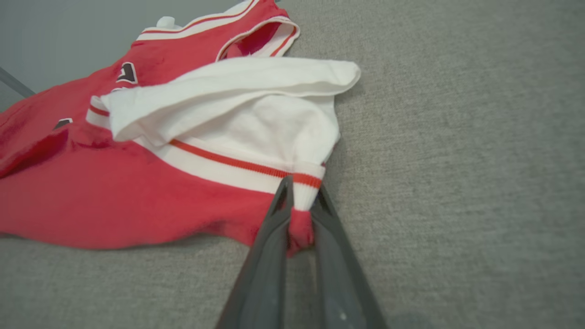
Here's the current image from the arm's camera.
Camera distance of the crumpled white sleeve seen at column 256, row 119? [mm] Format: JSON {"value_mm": 110}
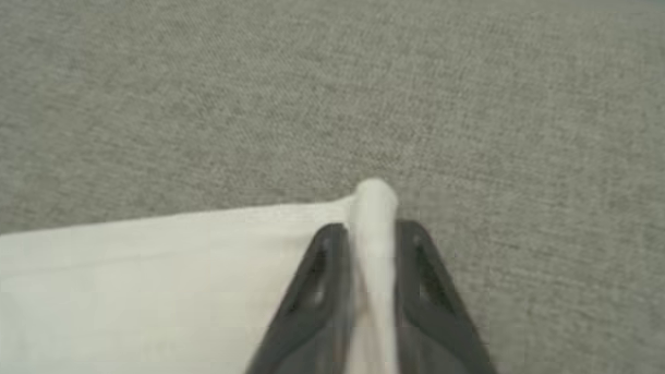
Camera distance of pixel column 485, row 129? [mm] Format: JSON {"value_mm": 124}
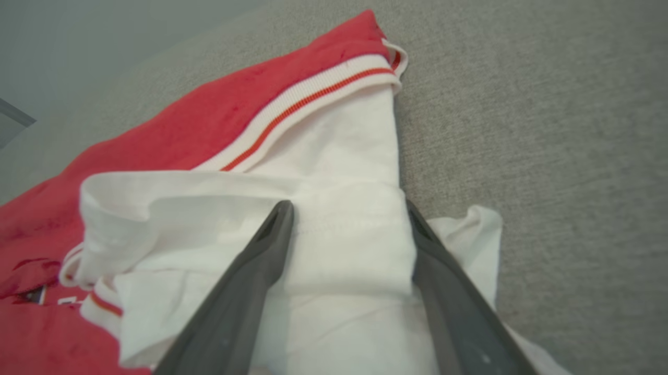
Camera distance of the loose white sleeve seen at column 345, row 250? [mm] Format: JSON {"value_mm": 83}
